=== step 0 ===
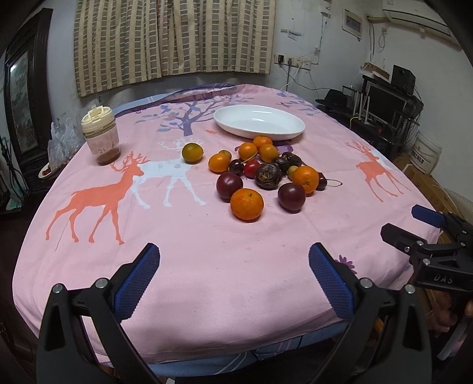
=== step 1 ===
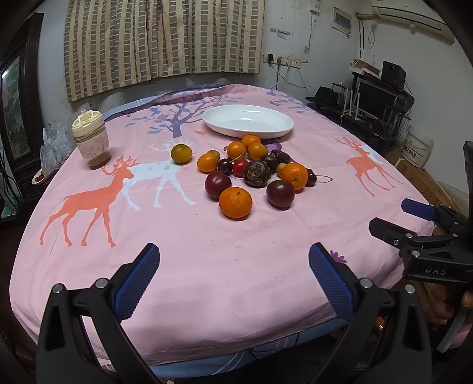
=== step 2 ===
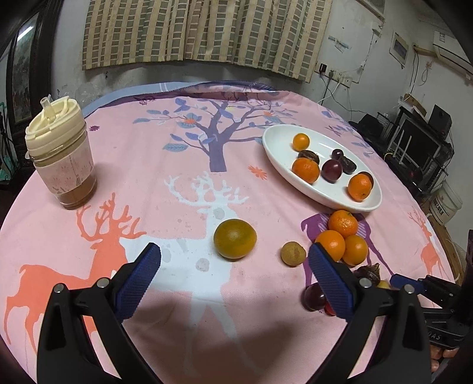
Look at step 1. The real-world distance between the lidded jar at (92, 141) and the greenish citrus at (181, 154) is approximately 21 cm.
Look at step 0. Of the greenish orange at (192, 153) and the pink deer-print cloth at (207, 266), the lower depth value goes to the pink deer-print cloth.
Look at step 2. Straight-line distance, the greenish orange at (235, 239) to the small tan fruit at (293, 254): 6 cm.
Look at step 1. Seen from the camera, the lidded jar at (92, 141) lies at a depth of 29 cm.
